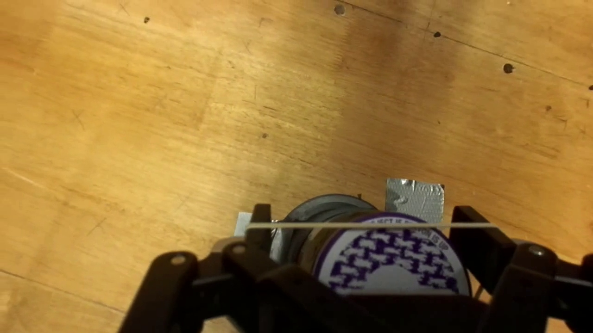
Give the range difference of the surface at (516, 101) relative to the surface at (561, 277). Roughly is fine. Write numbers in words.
one hundred ninety-one millimetres
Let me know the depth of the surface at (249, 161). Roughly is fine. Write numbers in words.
two hundred seventy-seven millimetres
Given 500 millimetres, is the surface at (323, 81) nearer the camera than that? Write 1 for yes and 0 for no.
1
